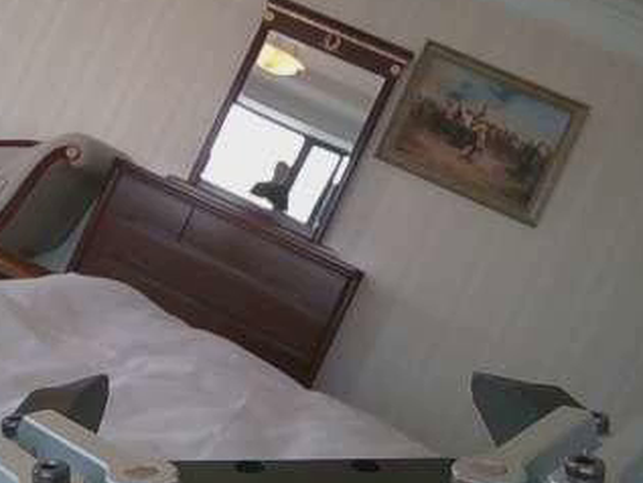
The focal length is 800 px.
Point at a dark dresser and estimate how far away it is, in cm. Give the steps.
Pixel: (211, 262)
Endpoints: (96, 207), (337, 326)
Span in pixels = √((337 - 96)² + (326 - 207)²) = 269 px
True span ≈ 111.1 cm
Distance = focal length × true span / span in pixels = 800 × 111.1 / 269 = 330.4 cm
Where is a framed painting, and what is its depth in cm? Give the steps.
Pixel: (485, 134)
Endpoints: (402, 97), (562, 167)
Span in pixels = √((562 - 402)² + (167 - 97)²) = 175 px
True span ≈ 78.0 cm
Distance = focal length × true span / span in pixels = 800 × 78.0 / 175 = 356.6 cm
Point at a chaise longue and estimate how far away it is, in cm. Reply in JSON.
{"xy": [23, 191], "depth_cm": 314.5}
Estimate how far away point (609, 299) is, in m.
3.53
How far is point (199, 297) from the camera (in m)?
3.28
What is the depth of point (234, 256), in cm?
327.7
